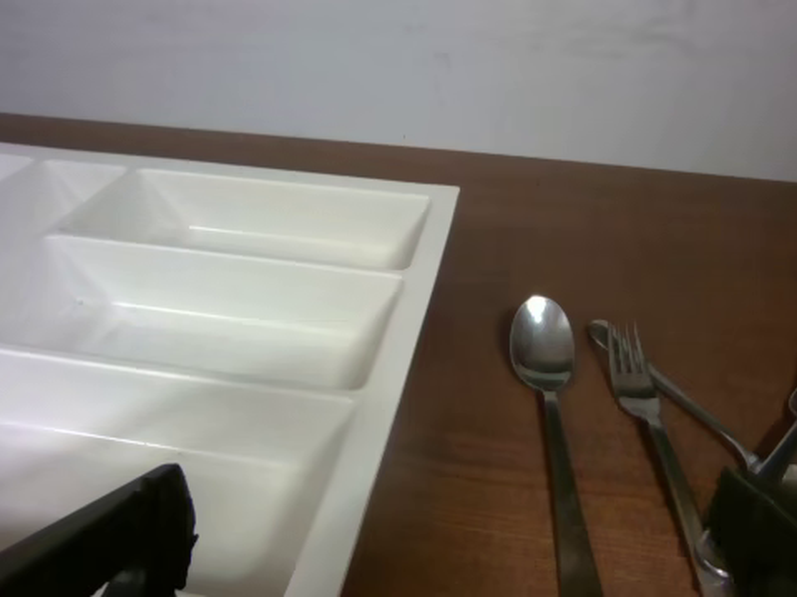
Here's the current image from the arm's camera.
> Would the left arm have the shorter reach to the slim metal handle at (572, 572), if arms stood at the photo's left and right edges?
no
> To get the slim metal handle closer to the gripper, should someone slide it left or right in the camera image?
left
